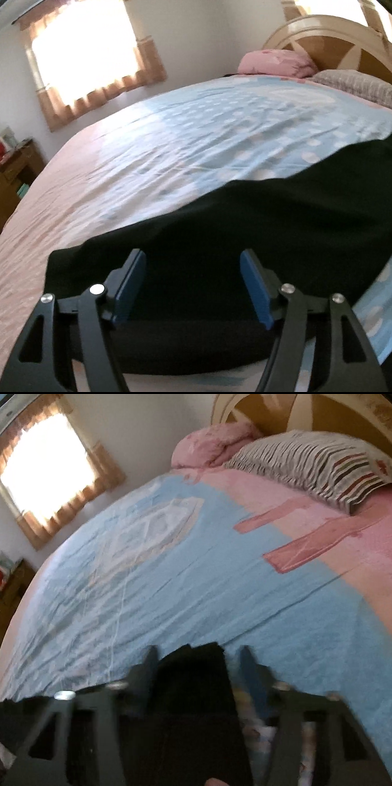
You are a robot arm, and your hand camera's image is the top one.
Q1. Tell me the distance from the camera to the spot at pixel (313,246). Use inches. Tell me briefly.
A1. Roughly 5.1in from the viewpoint.

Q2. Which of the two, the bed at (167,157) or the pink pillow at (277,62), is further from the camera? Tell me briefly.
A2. The pink pillow lies farther out.

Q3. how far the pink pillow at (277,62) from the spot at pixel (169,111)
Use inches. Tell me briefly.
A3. Around 34.2in, point to point.

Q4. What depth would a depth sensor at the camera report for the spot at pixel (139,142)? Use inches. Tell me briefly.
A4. Its depth is about 18.0in.

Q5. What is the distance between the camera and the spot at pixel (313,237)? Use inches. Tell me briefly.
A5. Estimated at 5.3in.

